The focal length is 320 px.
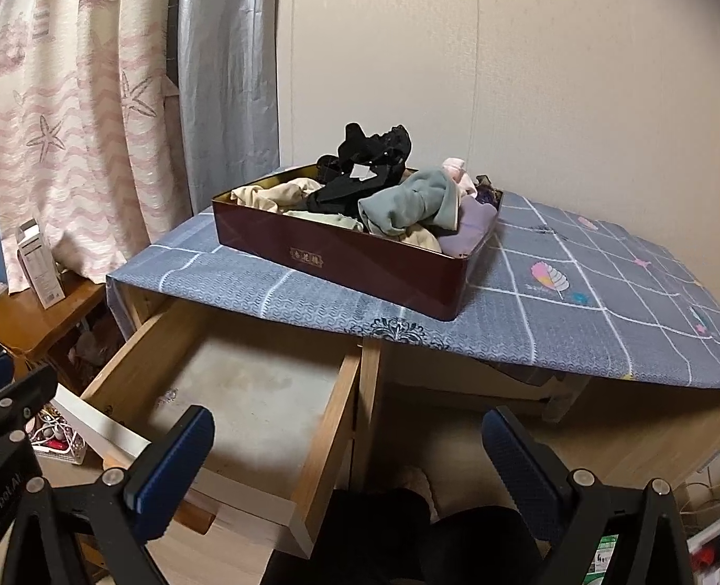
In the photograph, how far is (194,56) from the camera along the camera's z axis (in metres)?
0.488

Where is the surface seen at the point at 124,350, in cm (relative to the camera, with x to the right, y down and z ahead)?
(-26.5, 6.2, 28.8)

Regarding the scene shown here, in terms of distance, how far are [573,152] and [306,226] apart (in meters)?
0.662

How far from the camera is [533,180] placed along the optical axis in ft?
2.038

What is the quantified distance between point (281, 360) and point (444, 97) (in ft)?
1.961

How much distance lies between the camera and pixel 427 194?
0.283m

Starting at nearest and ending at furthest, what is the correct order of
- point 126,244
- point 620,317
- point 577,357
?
point 577,357 < point 620,317 < point 126,244

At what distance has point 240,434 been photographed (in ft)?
1.010

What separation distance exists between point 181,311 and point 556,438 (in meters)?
1.120

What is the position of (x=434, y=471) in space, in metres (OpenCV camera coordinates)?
(0.225, 0.524, 0.830)

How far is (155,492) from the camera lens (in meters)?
0.057

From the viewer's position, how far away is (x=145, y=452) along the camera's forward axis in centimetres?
6.8

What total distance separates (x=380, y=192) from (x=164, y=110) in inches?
24.76

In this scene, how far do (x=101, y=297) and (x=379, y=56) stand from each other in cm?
85.9

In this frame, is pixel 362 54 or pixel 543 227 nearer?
pixel 543 227

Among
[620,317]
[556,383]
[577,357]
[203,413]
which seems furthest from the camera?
[556,383]

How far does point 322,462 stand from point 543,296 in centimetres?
25.4

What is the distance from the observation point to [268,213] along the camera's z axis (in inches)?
10.94

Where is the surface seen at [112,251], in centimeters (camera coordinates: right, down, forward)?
(-64.9, -12.1, 66.2)

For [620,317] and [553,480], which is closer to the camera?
[553,480]

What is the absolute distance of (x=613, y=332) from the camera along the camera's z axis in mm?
240

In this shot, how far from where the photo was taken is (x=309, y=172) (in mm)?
458

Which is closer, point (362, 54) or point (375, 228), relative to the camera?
point (375, 228)
